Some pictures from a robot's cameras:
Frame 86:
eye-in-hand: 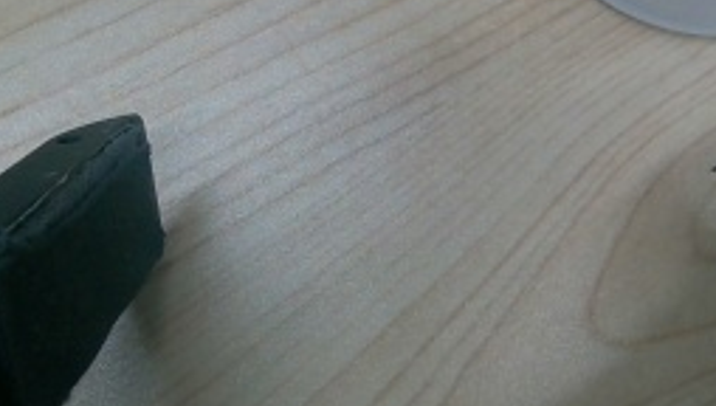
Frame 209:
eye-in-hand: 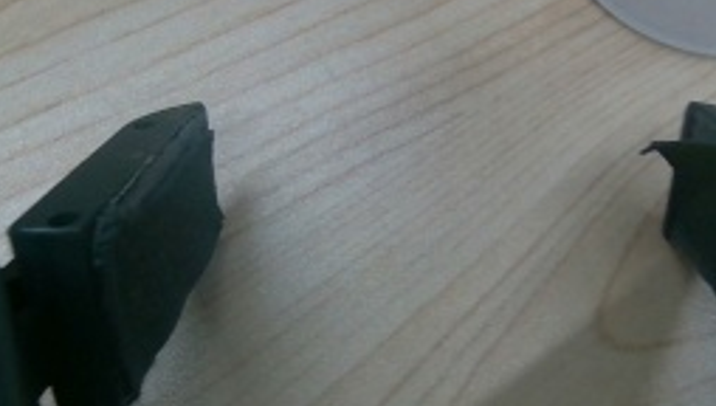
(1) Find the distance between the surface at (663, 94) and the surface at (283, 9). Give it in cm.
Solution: 7.5 cm
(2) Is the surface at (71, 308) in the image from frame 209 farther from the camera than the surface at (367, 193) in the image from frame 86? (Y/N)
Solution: N
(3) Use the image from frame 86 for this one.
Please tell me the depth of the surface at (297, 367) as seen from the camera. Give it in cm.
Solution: 9.5 cm
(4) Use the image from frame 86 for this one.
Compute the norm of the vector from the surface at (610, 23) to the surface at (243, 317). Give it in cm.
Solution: 8.3 cm
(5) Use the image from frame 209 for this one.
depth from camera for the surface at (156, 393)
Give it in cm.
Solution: 9.8 cm
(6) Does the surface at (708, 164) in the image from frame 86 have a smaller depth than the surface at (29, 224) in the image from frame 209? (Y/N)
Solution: N
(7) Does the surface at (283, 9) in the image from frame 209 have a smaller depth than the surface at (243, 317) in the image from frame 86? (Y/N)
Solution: N
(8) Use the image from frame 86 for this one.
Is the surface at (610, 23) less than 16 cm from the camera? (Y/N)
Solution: Y
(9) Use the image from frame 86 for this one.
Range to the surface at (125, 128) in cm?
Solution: 8.4 cm
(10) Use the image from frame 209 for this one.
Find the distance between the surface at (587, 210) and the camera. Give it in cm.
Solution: 10.4 cm
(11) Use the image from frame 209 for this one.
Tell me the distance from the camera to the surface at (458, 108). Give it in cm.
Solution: 11.1 cm
